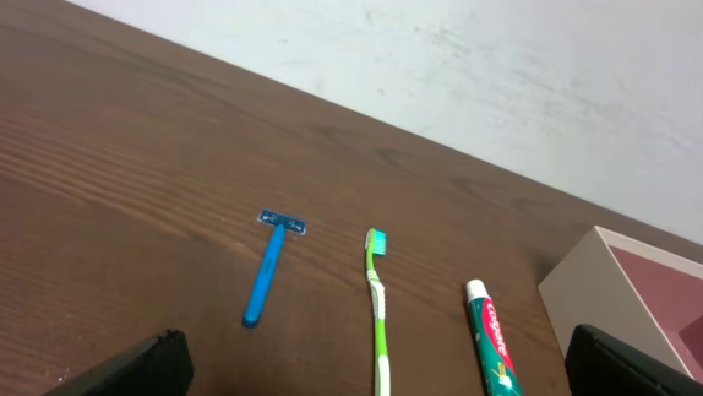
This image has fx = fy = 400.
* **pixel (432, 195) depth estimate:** 49.3 cm
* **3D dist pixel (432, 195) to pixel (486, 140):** 18.5 cm
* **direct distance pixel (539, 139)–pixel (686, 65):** 20.7 cm
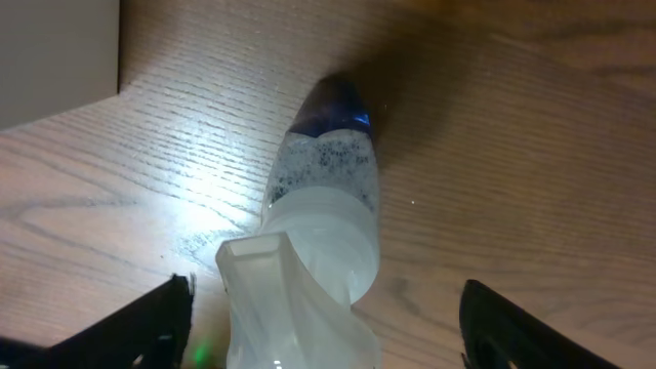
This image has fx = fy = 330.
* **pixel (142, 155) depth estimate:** 23.2 cm
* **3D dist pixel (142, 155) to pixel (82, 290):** 15.6 cm
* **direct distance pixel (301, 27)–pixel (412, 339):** 26.8 cm
